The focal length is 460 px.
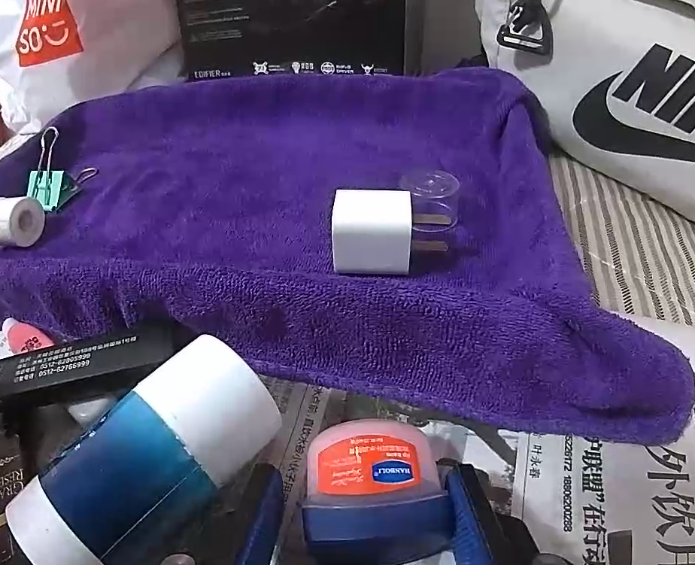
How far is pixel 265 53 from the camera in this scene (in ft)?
1.238

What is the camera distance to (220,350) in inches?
4.52

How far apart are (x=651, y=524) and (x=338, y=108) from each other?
10.90 inches

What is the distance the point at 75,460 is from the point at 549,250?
0.486ft

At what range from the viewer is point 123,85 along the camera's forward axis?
383 millimetres

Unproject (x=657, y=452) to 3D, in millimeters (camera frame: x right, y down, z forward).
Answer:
(98, 50, 115)

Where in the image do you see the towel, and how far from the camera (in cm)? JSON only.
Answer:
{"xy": [234, 188], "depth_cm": 23.9}

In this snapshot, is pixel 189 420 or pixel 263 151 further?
pixel 263 151

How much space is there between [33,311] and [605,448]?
217 millimetres

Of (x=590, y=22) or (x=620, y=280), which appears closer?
(x=620, y=280)

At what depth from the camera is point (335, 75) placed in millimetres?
284

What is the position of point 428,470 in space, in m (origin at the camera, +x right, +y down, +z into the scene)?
(0.020, 0.046, 0.107)

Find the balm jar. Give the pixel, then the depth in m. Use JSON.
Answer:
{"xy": [369, 489], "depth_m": 0.101}

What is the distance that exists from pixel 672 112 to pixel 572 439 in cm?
19.2

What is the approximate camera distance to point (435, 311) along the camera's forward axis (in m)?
0.118

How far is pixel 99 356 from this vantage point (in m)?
0.131

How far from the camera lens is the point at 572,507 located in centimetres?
10.7

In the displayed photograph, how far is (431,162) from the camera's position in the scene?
0.820 feet

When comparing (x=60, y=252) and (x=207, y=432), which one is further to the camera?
(x=60, y=252)
